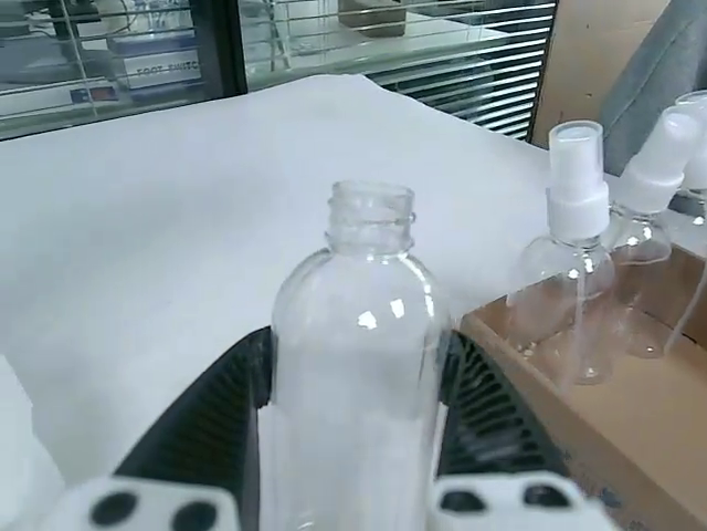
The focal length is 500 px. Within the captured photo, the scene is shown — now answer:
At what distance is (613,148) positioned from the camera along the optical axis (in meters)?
0.525

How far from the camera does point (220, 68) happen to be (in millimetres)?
741

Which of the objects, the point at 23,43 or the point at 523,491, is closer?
the point at 523,491

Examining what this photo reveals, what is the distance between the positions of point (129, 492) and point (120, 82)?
806 mm

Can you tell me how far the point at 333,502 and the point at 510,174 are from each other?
1.450 ft

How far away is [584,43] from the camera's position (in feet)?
3.542

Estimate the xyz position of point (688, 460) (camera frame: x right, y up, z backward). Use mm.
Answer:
(167, -100, -255)

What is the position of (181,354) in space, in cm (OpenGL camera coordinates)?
(-11.1, -5.4, -30.5)

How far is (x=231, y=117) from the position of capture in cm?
60.6

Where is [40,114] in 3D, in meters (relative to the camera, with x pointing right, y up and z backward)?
(-0.471, 0.220, -0.726)

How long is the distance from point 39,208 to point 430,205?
34.7cm

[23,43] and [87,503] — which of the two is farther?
[23,43]

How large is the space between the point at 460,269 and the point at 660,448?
0.177 meters

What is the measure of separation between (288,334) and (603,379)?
0.236 metres

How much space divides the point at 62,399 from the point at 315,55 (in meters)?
0.762

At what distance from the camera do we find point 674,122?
20.8 centimetres

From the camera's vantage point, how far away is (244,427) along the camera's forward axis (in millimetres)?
99

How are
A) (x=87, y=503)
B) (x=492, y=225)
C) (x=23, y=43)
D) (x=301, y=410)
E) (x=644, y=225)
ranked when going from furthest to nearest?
(x=23, y=43) → (x=492, y=225) → (x=644, y=225) → (x=301, y=410) → (x=87, y=503)

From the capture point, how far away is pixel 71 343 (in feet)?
1.022

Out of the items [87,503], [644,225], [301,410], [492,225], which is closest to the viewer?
[87,503]

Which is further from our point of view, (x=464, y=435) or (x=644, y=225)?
(x=644, y=225)

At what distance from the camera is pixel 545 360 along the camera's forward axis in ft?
0.907

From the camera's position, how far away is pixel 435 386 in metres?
0.131
